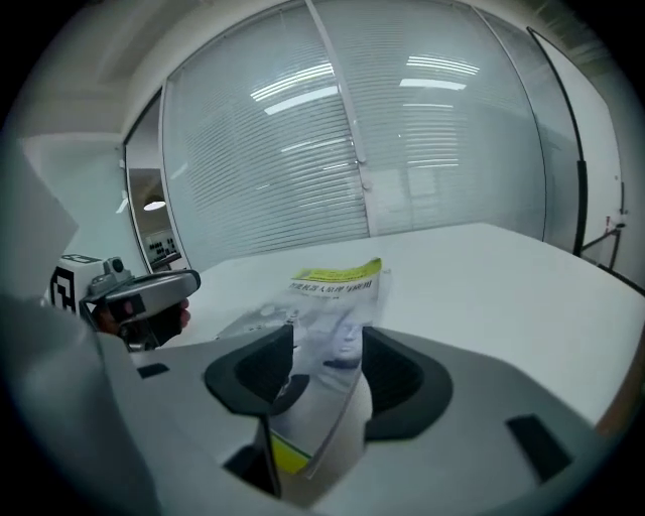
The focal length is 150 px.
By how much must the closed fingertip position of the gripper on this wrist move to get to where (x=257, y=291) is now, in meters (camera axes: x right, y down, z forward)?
(-0.147, 0.035, 0.215)

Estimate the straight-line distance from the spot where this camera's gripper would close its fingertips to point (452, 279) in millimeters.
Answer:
246

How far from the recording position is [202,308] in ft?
0.930

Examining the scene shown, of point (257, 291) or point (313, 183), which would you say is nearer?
point (257, 291)

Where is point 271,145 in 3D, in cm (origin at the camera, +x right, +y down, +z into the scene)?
(-21.8, -43.5, 52.3)

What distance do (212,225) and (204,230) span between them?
0.076 meters

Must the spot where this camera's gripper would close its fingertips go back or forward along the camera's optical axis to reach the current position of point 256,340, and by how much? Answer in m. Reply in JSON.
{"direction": "back", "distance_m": 0.025}

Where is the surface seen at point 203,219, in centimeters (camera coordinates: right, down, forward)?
(-65.3, -18.0, 67.4)

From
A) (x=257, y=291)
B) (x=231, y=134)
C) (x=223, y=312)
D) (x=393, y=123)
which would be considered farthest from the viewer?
(x=231, y=134)

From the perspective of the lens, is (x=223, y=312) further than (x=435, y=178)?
No

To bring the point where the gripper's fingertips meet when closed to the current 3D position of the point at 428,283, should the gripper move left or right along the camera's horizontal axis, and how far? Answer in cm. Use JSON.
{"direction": "right", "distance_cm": 17.9}

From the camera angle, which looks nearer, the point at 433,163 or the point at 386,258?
the point at 386,258

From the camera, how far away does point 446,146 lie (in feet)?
1.372

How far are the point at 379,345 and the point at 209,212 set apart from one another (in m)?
0.893

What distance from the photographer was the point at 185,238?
735mm

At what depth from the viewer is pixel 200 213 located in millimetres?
664

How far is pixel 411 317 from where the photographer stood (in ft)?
0.557

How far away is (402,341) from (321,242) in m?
0.563

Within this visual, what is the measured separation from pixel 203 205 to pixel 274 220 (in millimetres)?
434

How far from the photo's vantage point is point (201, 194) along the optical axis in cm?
63.0

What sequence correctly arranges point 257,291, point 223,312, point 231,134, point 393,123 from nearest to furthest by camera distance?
point 223,312 < point 257,291 < point 393,123 < point 231,134

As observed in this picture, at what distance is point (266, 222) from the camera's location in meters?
0.634

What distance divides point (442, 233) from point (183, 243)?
132.0 centimetres

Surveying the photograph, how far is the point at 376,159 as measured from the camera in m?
0.488

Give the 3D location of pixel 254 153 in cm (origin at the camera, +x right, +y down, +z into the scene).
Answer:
(-29.9, -41.9, 54.1)

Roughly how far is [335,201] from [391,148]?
11.42 inches

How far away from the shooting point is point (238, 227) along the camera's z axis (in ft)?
2.166
